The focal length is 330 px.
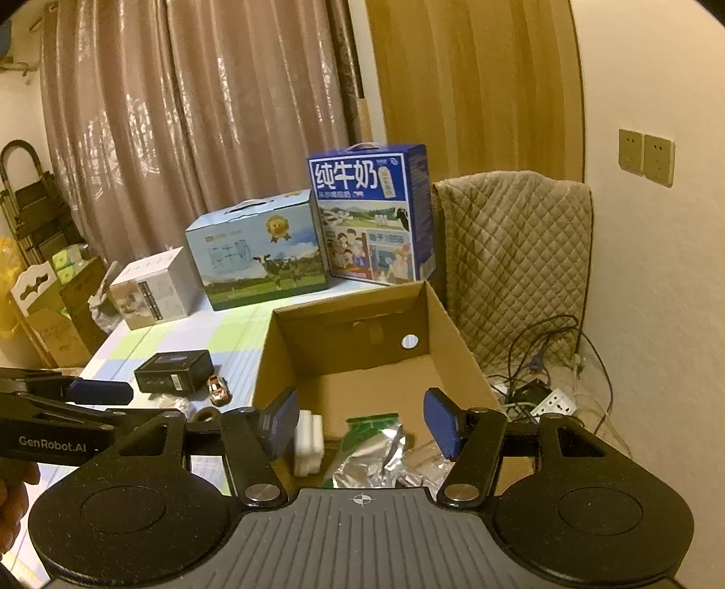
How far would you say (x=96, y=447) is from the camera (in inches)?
4.31

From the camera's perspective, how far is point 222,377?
532mm

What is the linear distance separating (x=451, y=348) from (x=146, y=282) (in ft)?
2.209

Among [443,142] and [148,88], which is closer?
[443,142]

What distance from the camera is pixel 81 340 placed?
104.1 cm

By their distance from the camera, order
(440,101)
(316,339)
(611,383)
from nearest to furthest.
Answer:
(316,339) < (440,101) < (611,383)

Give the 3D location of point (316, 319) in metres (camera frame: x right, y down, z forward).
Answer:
(-0.059, 0.006, 0.458)

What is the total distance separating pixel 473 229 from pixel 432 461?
21.39 inches

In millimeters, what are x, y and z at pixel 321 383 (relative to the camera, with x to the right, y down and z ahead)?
(-58, 101, 500)

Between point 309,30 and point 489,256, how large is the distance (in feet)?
4.116

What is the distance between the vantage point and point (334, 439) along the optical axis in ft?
1.353

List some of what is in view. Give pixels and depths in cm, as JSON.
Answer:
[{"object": "green-and-silver foil pouch", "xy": [367, 449], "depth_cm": 34.9}, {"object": "quilted cover", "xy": [513, 253], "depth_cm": 72.7}, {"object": "toy car", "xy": [218, 388], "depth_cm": 49.8}, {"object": "white block", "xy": [307, 442], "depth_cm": 34.6}, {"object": "power strip", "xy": [553, 399], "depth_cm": 65.6}, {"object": "open cardboard box", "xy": [453, 335], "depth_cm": 36.2}]

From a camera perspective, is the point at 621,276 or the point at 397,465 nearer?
the point at 397,465

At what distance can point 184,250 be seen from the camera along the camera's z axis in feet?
2.516

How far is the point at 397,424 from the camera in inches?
14.65

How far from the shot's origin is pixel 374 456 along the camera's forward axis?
34.5cm

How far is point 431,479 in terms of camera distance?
0.298 meters

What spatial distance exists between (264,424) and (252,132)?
1.611 m
